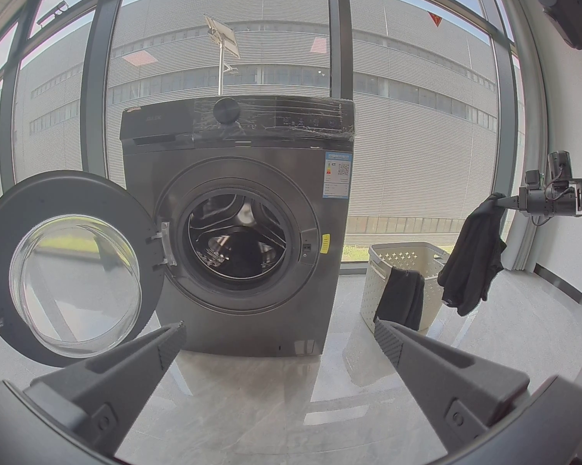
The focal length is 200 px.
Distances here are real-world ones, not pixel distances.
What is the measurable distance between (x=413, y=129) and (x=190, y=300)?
1449 millimetres

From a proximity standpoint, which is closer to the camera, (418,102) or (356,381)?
(356,381)

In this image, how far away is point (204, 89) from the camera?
2.876ft

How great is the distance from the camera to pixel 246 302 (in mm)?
581

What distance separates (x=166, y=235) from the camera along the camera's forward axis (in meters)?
0.49

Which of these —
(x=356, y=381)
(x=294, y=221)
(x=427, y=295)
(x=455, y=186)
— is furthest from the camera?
(x=455, y=186)

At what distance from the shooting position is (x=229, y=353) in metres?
0.66

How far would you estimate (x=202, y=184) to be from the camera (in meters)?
0.45

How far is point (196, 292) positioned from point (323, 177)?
0.49 metres

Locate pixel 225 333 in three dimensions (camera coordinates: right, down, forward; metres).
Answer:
(-0.216, 0.347, 0.621)

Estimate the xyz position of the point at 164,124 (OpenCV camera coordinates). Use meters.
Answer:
(-0.295, -0.255, 0.378)

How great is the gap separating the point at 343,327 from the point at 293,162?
762mm

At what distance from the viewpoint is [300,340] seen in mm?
656

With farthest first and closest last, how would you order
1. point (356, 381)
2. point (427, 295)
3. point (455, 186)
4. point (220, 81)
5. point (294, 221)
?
point (455, 186) → point (220, 81) → point (427, 295) → point (356, 381) → point (294, 221)

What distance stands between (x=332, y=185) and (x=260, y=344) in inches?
22.49

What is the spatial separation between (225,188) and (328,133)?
0.27m

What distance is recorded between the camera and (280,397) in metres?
0.55

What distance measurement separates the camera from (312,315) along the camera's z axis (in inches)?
24.25

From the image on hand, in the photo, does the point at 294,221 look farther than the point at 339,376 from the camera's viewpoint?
No

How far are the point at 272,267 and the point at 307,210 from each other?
20.0cm

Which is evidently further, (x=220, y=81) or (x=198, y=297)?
(x=220, y=81)

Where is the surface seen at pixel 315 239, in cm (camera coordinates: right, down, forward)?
(6.5, 1.8, 52.6)

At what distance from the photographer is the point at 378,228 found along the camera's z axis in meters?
1.28
